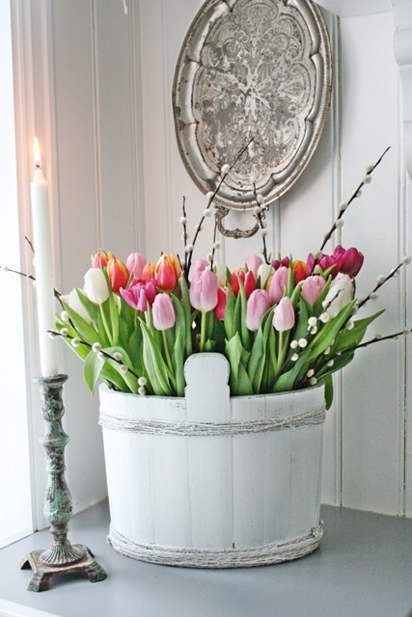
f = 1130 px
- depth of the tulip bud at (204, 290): 1.5 m
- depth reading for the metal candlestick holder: 1.5 m
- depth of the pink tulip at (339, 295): 1.5 m
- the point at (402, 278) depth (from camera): 1.7 m
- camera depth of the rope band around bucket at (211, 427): 1.5 m
